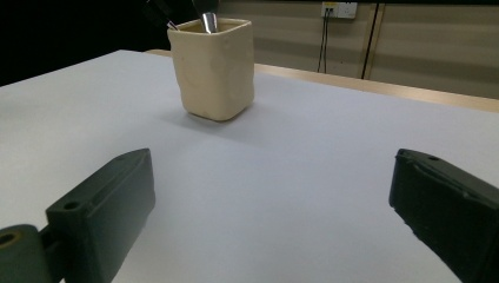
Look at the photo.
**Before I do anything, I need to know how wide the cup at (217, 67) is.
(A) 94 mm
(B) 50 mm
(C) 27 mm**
A

